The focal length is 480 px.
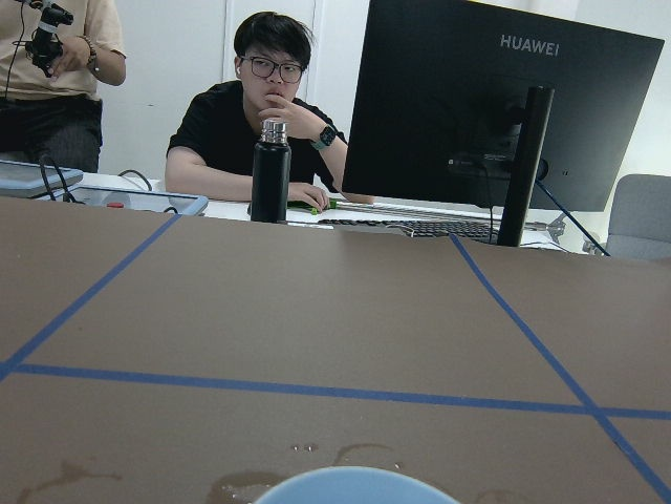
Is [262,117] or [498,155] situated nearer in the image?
[498,155]

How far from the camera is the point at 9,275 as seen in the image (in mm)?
442

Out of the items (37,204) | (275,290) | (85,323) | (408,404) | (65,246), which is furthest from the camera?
(37,204)

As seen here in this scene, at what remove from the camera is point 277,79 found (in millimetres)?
1168

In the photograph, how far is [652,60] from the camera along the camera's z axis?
840 millimetres

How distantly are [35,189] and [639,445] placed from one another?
1133 mm

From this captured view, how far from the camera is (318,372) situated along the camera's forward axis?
350mm

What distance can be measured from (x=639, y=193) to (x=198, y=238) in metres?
1.83

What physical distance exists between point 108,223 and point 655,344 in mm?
627

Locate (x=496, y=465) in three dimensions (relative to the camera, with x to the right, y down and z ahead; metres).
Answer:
(0.093, 0.125, 0.280)

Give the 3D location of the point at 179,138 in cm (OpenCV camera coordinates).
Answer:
(-40.9, -29.4, 126.9)

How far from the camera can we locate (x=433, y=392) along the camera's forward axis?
0.34 m

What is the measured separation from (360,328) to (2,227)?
1.453 feet

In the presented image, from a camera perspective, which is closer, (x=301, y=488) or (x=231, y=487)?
(x=301, y=488)

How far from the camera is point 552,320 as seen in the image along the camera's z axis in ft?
1.58

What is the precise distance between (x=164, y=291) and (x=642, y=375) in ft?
1.38

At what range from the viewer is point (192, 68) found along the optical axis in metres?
2.39

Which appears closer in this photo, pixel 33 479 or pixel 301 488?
pixel 301 488

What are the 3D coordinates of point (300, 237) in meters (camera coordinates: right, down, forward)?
(-0.048, -0.017, 0.649)

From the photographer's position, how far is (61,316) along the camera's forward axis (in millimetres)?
384

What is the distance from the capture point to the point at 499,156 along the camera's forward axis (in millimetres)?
831

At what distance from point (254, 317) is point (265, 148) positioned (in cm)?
54.1

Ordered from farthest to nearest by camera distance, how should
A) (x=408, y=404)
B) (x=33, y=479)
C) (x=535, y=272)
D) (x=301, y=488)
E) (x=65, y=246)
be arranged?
(x=535, y=272) > (x=65, y=246) > (x=408, y=404) > (x=33, y=479) > (x=301, y=488)
